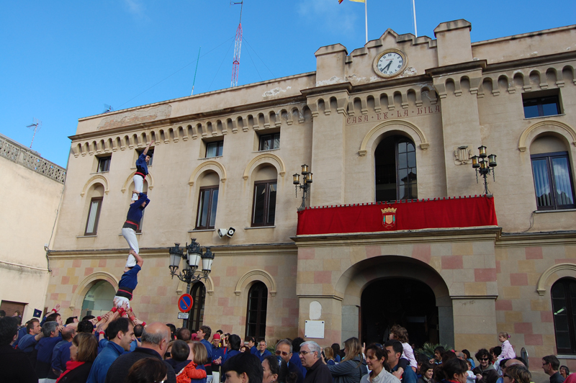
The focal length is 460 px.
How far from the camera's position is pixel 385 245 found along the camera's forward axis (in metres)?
15.5

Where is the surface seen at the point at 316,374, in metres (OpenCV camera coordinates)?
(0.38, 2.43, 6.06)

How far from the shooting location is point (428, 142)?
17391 millimetres

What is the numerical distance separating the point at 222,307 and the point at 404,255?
791 cm

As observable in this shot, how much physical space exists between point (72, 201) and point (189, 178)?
7.25 m

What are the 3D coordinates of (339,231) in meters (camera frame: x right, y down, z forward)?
(1.82, 1.41, 16.08)

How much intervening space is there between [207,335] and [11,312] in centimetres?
1569

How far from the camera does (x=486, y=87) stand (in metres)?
17.3

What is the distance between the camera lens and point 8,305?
20.8 meters

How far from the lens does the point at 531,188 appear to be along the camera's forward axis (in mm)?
15617

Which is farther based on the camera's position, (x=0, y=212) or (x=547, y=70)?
(x=0, y=212)

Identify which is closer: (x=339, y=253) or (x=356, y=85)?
(x=339, y=253)

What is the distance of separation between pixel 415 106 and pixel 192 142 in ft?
34.5

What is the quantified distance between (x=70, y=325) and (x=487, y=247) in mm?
11757

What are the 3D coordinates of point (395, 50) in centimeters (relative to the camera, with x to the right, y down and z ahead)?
(446, -586, 1886)

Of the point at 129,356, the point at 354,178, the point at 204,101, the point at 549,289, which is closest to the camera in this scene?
the point at 129,356

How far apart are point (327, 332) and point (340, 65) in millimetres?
11030

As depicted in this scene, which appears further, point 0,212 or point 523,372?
point 0,212

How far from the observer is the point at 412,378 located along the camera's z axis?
22.4 feet

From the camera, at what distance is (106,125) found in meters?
24.5

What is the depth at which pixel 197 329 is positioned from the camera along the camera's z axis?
19.1m

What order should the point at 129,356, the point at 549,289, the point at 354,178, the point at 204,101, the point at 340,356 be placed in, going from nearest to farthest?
the point at 129,356
the point at 340,356
the point at 549,289
the point at 354,178
the point at 204,101

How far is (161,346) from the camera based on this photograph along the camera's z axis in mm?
4922
